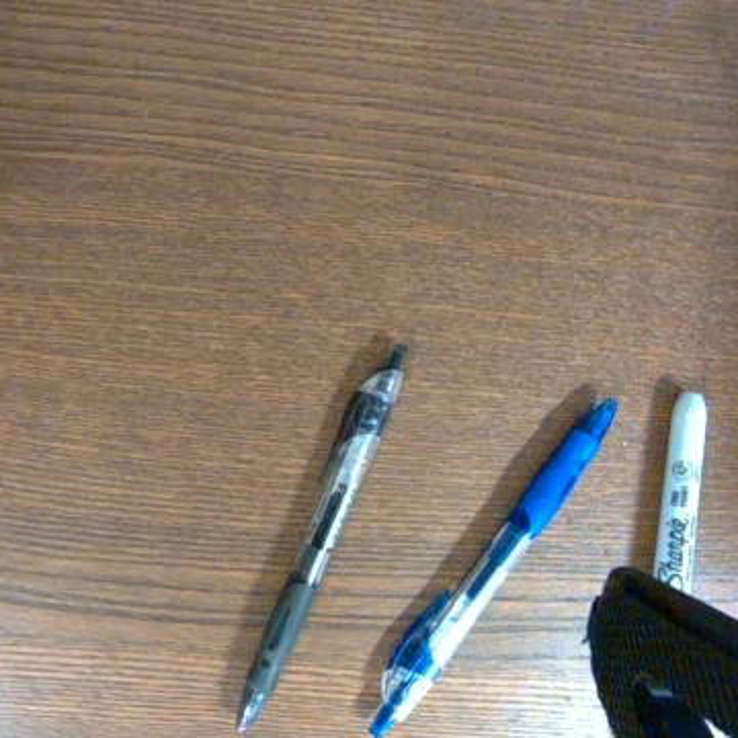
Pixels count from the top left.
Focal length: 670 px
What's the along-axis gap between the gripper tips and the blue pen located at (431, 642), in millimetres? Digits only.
95
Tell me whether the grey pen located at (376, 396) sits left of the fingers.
no
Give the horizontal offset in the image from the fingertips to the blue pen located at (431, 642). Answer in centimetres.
right 5.3
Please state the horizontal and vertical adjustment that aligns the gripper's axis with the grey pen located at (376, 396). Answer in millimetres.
right 34 / down 38
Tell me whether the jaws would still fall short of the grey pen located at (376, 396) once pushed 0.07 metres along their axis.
yes
